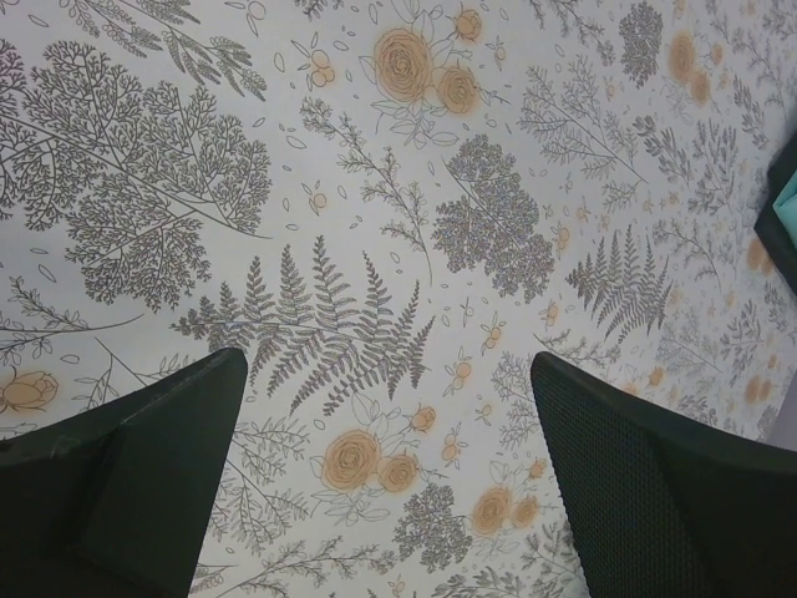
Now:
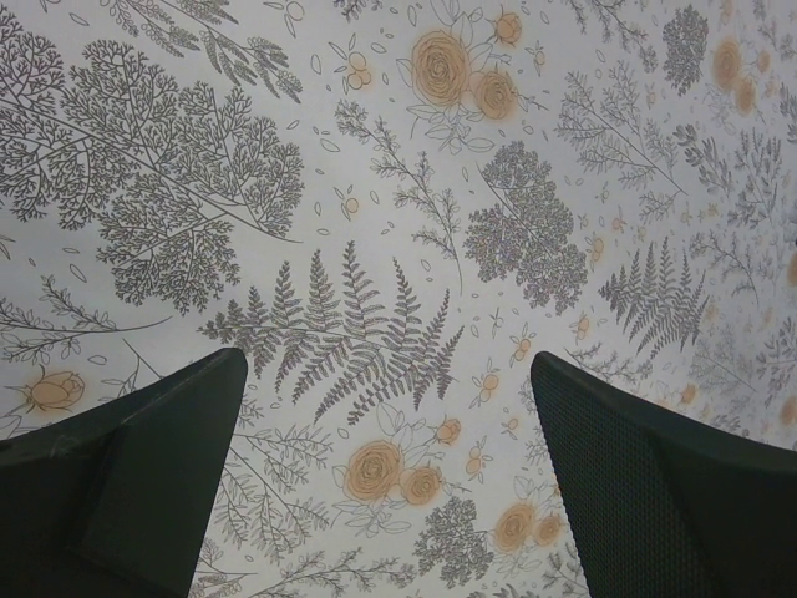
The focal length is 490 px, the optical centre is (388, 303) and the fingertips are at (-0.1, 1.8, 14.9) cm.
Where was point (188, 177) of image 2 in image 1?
[155, 176]
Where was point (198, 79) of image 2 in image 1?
[162, 78]
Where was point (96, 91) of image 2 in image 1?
[59, 92]
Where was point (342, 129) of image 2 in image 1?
[308, 126]
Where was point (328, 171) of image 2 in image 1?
[295, 167]
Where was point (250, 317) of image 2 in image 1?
[223, 312]
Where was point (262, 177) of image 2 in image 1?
[229, 174]
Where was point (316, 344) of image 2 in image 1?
[290, 337]
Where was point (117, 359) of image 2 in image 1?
[90, 357]
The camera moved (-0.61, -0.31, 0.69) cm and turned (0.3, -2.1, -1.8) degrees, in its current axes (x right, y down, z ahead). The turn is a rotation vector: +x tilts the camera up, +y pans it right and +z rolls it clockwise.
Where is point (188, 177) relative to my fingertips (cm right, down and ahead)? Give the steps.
Match in image 1: (155, 176)
Lens distortion: small
Without the rotation = (155, 176) rotated by (-0.3, 2.1, 1.8) degrees = (181, 174)
Parallax in x = 181 - 188 = -7 px, too small to triangulate
Estimated depth ~ 21.8 cm
Right of the camera = (x - centre x) * depth / focal length = (188 - 388) * 21.8 / 490 = -8.9 cm
Down from the camera = (y - centre y) * depth / focal length = (177 - 303) * 21.8 / 490 = -5.6 cm
From the fingertips = (right, down, depth) - fingertips = (-8.9, -5.6, 21.8) - (-0.1, 1.8, 14.9) = (-8.8, -7.4, 6.9) cm
Is that point where the fingertips would close? no
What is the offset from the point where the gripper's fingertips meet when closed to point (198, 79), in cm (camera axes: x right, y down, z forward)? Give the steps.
Match in image 1: (162, 78)
Lens distortion: small
Without the rotation = (162, 78) rotated by (-0.3, 2.1, 1.8) degrees = (191, 78)
Parallax in x = 191 - 198 = -7 px, too small to triangulate
Estimated depth ~ 21.2 cm
Right of the camera = (x - centre x) * depth / focal length = (198 - 388) * 21.2 / 490 = -8.2 cm
Down from the camera = (y - centre y) * depth / focal length = (79 - 303) * 21.2 / 490 = -9.7 cm
From the fingertips = (right, down, depth) - fingertips = (-8.2, -9.7, 21.2) - (-0.1, 1.8, 14.9) = (-8.1, -11.5, 6.3) cm
Is that point where the fingertips would close? no
